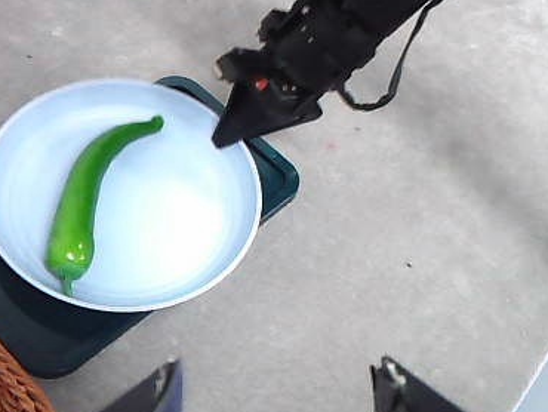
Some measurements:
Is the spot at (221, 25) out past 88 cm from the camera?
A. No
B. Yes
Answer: A. No
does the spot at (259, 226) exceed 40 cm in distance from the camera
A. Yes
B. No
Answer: A. Yes
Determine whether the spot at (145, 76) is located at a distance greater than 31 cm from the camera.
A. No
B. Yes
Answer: B. Yes
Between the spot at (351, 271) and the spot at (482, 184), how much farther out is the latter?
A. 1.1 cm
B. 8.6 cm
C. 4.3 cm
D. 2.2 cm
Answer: B. 8.6 cm
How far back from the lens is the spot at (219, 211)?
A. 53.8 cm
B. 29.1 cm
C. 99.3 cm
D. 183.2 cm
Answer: A. 53.8 cm
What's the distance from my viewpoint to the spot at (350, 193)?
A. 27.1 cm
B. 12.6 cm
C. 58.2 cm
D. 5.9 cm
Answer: C. 58.2 cm
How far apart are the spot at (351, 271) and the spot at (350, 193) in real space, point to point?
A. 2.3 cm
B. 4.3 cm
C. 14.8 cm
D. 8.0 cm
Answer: D. 8.0 cm
